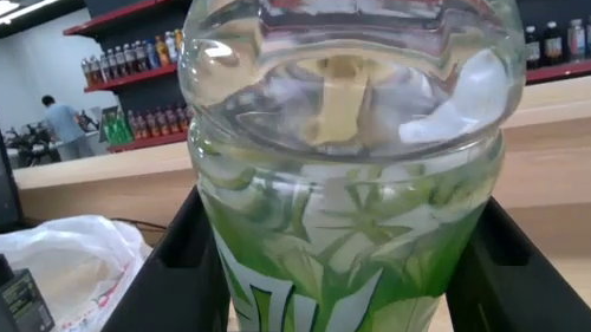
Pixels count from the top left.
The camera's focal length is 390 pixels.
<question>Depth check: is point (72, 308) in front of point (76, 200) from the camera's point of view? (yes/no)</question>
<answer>yes</answer>
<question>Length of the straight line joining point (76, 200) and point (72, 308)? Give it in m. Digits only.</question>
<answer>0.382</answer>
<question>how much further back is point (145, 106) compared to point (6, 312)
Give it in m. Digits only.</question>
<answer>2.221</answer>
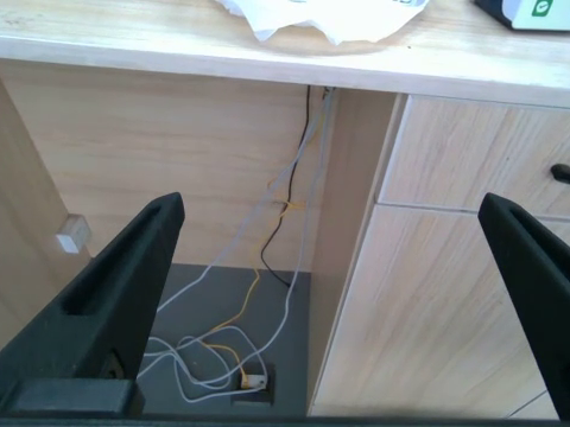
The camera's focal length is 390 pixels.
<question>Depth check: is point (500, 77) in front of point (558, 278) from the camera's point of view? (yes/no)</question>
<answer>no</answer>
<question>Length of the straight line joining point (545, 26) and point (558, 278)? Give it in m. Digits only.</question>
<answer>0.426</answer>
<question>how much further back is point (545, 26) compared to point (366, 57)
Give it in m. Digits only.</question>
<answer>0.064</answer>
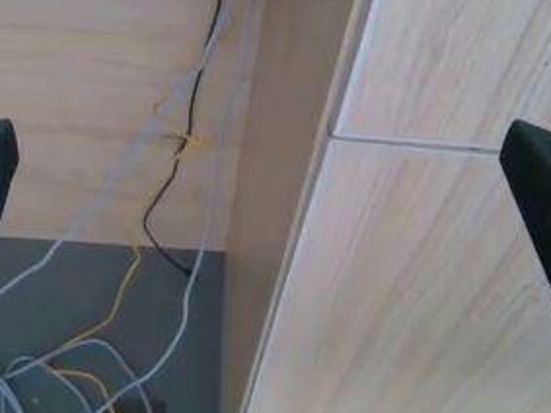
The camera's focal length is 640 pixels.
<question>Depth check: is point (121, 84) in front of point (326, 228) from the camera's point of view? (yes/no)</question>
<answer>no</answer>
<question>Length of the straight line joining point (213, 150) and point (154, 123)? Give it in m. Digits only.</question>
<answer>0.114</answer>
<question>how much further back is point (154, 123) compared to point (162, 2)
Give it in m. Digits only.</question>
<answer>0.171</answer>
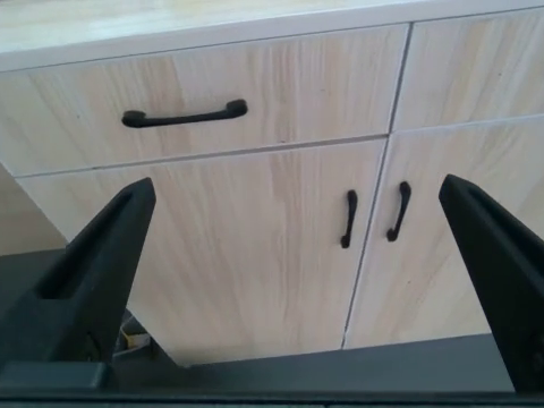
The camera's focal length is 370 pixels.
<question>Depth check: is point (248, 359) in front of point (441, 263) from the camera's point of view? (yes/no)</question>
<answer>no</answer>
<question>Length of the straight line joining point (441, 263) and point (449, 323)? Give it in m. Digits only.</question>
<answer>0.407</answer>
